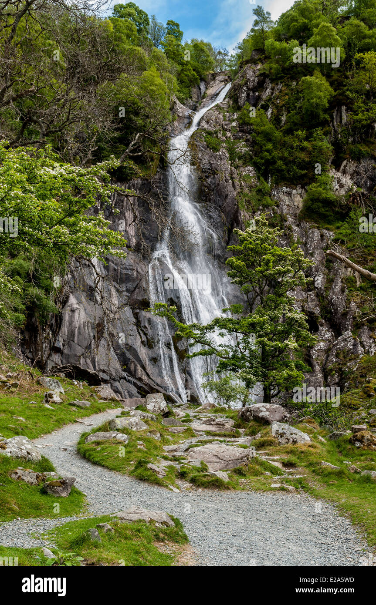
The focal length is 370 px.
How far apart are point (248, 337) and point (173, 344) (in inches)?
507

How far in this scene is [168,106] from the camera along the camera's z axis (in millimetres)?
40781

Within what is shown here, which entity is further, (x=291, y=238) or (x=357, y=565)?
(x=291, y=238)

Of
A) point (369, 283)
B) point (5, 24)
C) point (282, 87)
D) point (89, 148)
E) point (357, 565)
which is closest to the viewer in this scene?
point (357, 565)

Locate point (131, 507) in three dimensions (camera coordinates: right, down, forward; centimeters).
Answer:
(-111, 402, 727)

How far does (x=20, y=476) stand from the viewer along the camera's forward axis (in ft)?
26.1

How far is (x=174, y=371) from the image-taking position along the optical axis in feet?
98.3

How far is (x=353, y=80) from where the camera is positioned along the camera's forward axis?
43.6 m

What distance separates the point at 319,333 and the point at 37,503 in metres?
30.6

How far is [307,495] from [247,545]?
413 centimetres

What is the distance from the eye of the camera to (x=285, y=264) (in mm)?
20844

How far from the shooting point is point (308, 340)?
19391 mm

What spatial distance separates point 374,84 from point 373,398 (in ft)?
134

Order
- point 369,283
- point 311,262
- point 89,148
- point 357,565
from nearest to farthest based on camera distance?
1. point 357,565
2. point 311,262
3. point 89,148
4. point 369,283

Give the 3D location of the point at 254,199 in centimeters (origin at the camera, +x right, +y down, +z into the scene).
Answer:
(782, -1204, 4353)

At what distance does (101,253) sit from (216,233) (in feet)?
90.8

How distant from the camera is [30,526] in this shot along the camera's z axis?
6316mm

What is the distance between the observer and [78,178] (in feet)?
33.9

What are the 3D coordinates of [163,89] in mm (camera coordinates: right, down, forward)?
(-2644, -22703, 39500)

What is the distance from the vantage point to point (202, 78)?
69.6m

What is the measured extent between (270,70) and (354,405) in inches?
1990

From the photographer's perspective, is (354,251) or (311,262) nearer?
(311,262)
